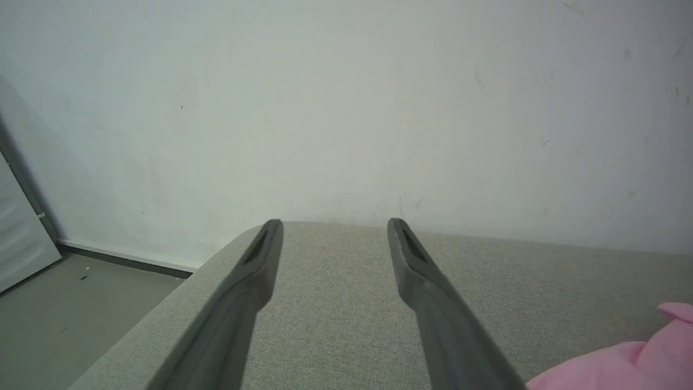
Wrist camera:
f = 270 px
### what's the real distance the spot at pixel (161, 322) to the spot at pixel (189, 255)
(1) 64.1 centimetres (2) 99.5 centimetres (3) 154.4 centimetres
1

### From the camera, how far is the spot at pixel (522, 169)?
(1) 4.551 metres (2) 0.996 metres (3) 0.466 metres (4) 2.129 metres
3

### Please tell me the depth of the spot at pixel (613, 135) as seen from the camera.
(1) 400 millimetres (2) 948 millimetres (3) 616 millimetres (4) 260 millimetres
1

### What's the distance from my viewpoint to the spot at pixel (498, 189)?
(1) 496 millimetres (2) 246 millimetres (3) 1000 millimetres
1

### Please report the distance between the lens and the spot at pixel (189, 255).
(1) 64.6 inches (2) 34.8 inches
2

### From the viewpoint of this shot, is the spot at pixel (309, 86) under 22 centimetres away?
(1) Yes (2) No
2

